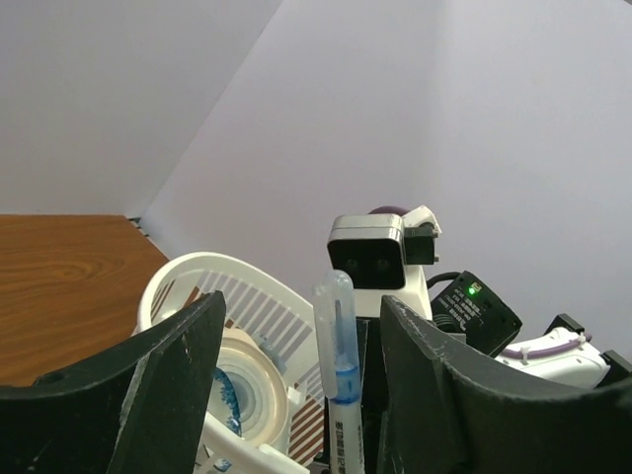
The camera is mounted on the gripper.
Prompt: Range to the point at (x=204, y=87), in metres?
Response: It's 0.834m away.

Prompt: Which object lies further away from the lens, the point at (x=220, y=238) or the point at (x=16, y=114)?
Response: The point at (x=220, y=238) lies farther out.

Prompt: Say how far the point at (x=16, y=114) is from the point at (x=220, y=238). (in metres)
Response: That's roughly 0.449m.

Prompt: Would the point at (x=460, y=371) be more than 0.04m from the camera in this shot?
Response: Yes.

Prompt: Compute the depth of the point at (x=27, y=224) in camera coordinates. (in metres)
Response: Somewhere near 0.660m.

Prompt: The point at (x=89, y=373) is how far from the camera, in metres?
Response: Looks like 0.073m.

